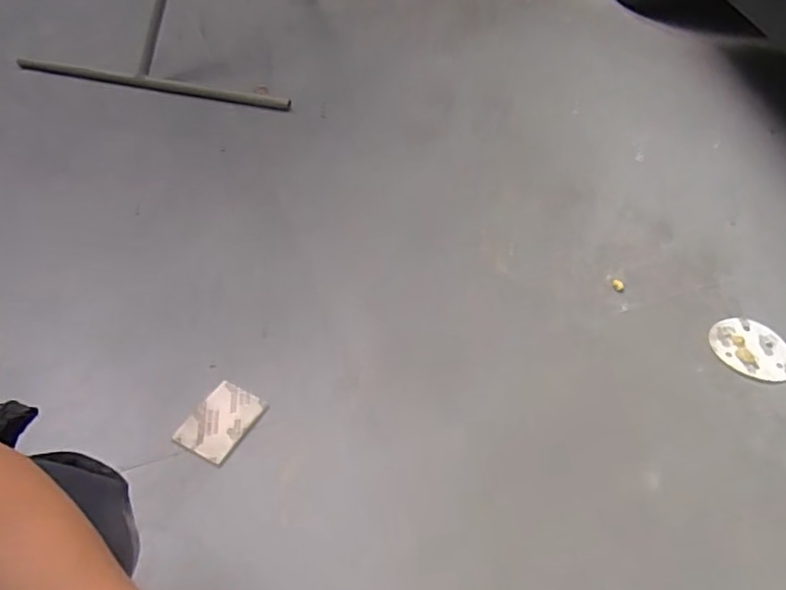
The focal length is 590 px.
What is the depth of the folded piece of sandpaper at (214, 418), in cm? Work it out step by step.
Opposite edges: (245, 390), (194, 454)
Actual size ≈ 10.8 cm
Size in pixels = √((245 - 194)² + (454 - 390)²) = 82 px
Depth = focal length × actual size / size in pixels = 590 × 10.8 / 82 = 77.7 cm
